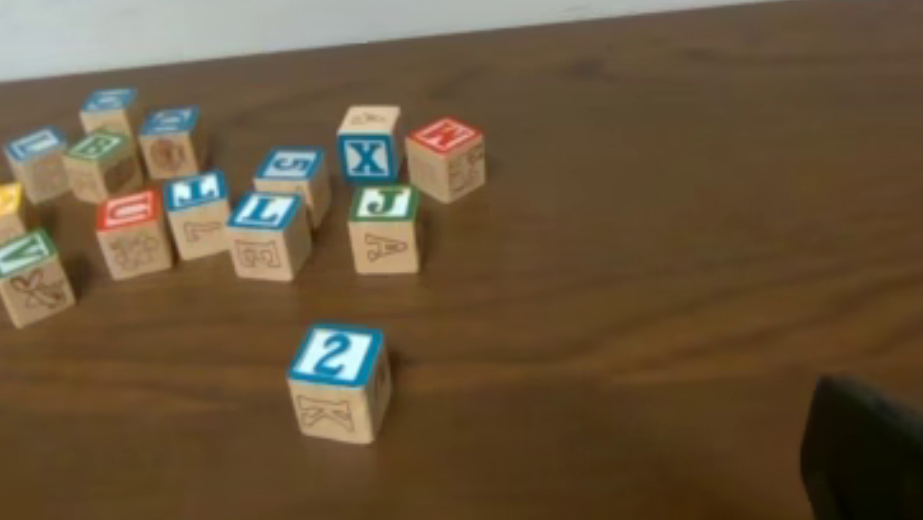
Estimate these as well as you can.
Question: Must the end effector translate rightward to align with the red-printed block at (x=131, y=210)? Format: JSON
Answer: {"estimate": false}

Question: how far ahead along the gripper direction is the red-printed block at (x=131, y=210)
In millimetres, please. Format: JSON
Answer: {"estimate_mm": 288}

